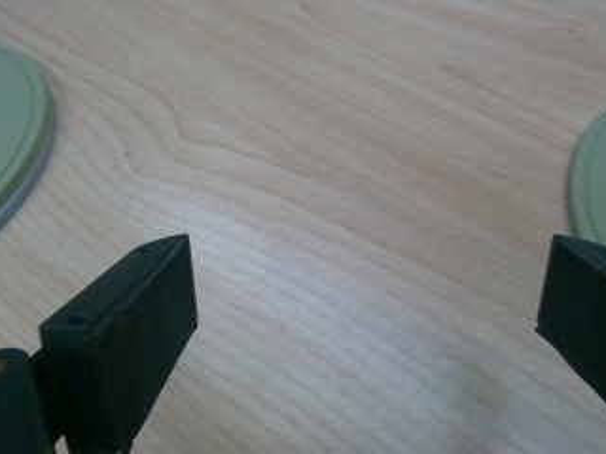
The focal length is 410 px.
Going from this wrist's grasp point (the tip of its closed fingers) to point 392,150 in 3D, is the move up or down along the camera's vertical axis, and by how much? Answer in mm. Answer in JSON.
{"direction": "up", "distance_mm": 39}

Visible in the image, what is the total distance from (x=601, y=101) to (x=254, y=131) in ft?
0.512

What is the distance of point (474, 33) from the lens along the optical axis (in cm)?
20.7

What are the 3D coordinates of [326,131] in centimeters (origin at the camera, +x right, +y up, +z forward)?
(1.1, 4.2, 18.0)

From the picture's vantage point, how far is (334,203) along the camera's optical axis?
0.160 metres

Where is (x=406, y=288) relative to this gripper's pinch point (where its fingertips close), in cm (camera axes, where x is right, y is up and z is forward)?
(1.8, -1.5, 2.7)

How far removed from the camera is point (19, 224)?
171mm

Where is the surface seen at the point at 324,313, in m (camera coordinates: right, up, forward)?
(0.008, -0.029, 0.138)

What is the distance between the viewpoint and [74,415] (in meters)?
0.064

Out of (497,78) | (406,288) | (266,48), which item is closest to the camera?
(406,288)

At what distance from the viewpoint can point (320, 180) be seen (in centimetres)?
16.6

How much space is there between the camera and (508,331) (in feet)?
0.418

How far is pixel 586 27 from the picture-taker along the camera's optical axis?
0.201 metres

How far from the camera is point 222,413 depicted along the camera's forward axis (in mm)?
125

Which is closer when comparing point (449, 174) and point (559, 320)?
point (559, 320)

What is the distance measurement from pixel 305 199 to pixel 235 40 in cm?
11.2

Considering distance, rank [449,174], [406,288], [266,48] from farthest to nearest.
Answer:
[266,48] > [449,174] > [406,288]

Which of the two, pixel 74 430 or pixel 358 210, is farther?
pixel 358 210

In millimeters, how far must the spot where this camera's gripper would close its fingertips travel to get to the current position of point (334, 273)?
35

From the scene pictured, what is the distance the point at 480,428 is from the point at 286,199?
102 millimetres

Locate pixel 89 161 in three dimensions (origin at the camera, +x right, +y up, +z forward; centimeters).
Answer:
(-9.2, 2.8, 18.5)

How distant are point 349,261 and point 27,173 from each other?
0.456 feet

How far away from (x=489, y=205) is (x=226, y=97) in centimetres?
12.8

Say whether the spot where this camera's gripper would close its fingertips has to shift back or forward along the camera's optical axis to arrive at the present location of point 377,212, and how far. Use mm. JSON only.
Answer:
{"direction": "forward", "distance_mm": 44}

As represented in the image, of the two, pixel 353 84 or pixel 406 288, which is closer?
pixel 406 288

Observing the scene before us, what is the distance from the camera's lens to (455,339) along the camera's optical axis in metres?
0.128

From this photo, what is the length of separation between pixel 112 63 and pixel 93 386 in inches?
8.00
